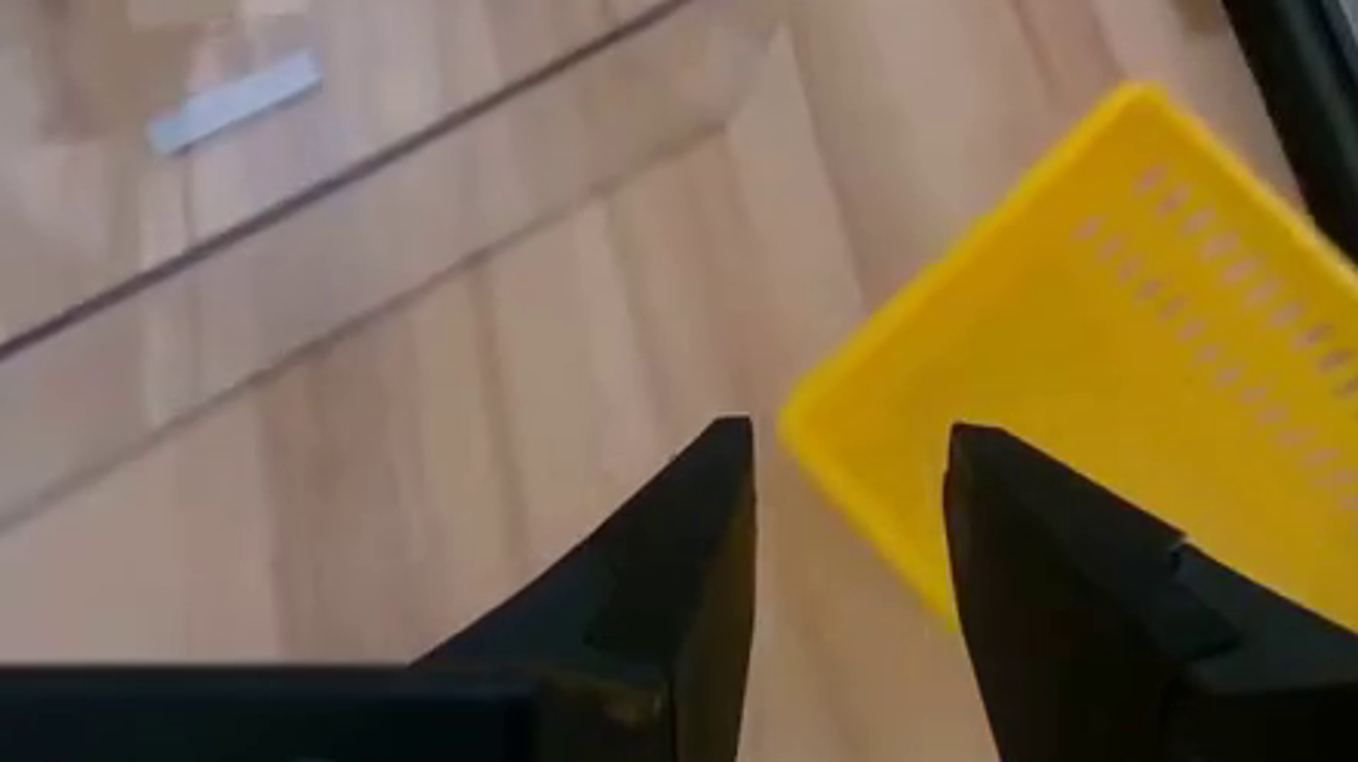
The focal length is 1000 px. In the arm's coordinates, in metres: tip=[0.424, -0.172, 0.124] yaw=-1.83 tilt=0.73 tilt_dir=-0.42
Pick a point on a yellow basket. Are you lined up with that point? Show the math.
Yellow basket: at (1138, 324)
Where the gripper would land if lowered vertically: (732, 560)
Offset right in the image ≈ 0.101 m
Offset up in the image ≈ 0.059 m
Image right, in the arm's axes = (cos(yaw), sin(yaw)) = (cos(-1.83), sin(-1.83)) = (-0.256, -0.967)
Image up, in the arm's axes = (-sin(yaw), cos(yaw)) = (0.967, -0.256)
Move = offset right × image right + offset up × image up = 0.101 × (-0.256, -0.967) + 0.059 × (0.967, -0.256) = (0.031, -0.113) m
Target = tip + move = (0.424, -0.172) + (0.031, -0.113) = (0.455, -0.285) m
Distance to move = √(0.031² + (-0.113)²) = 0.117 m
Lined up (within 0.02 m)? 0.117 ≥ 0.02, so no
